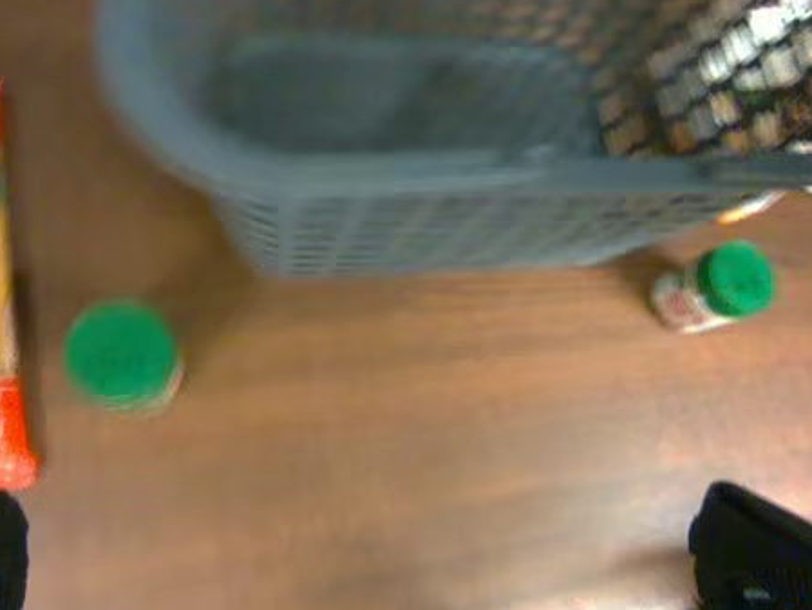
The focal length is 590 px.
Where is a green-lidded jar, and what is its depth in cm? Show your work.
Pixel: (123, 359)
Edge pixels: (66, 355), (178, 355)
Apparent span = 178 - 66 = 112 px
Real span ≈ 6.8 cm
Depth = focal length * real span / apparent span = 590 * 6.8 / 112 = 35.8 cm
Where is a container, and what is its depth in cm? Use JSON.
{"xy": [416, 131], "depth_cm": 53.0}
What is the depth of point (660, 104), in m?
0.49
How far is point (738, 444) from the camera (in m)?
0.56
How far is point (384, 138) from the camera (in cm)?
52.0
